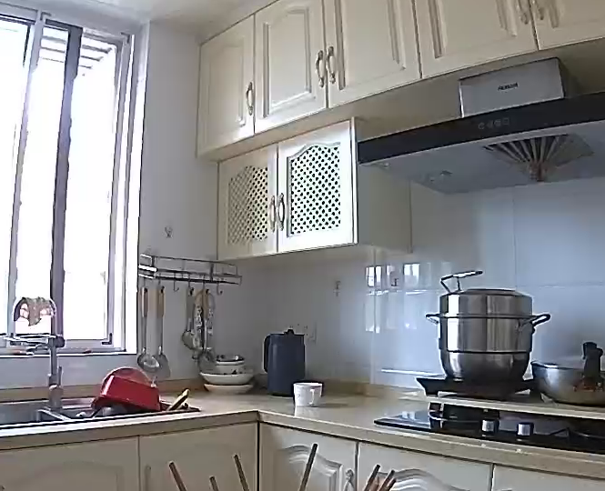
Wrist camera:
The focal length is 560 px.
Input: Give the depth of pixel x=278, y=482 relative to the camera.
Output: ~1630 millimeters
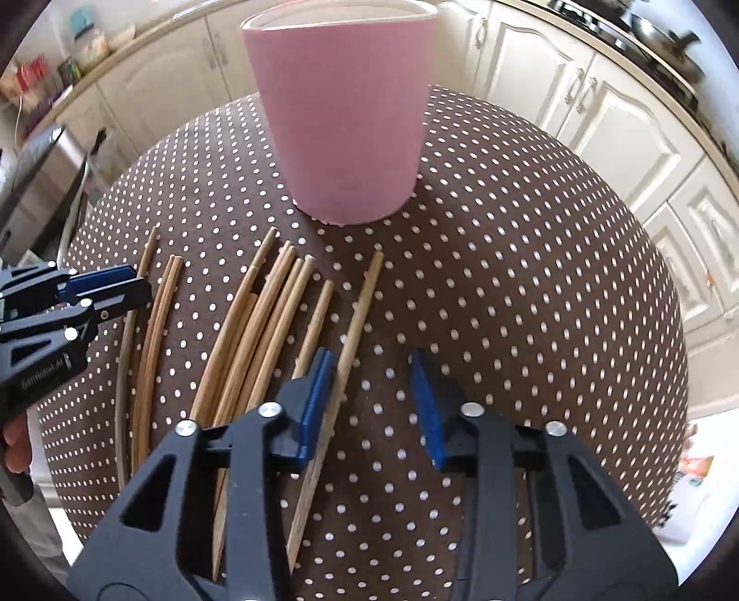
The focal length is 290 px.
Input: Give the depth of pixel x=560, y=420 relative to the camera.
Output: ~114 millimeters
